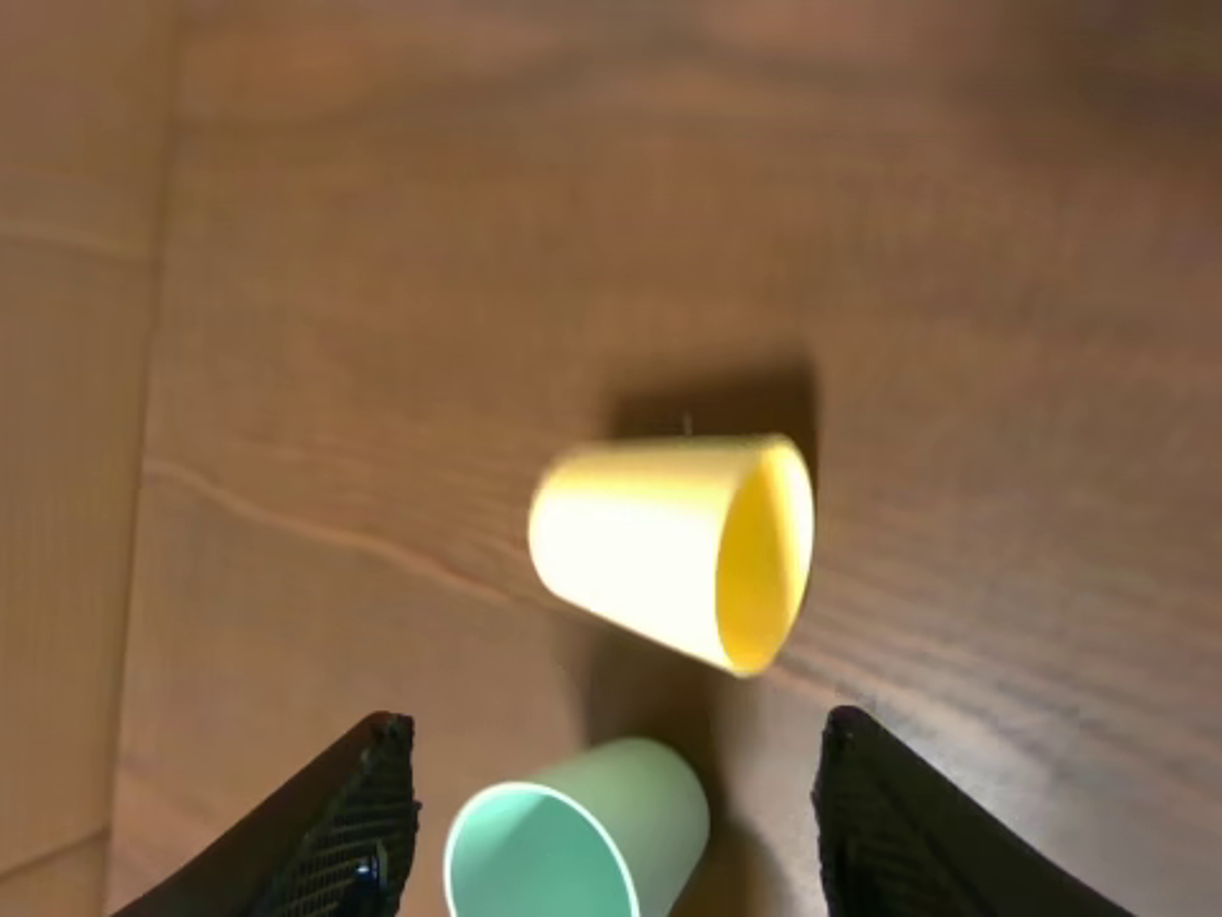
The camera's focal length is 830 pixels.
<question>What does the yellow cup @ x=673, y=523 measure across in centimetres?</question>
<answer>7.3cm</answer>
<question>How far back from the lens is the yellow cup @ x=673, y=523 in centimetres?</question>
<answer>26.2cm</answer>
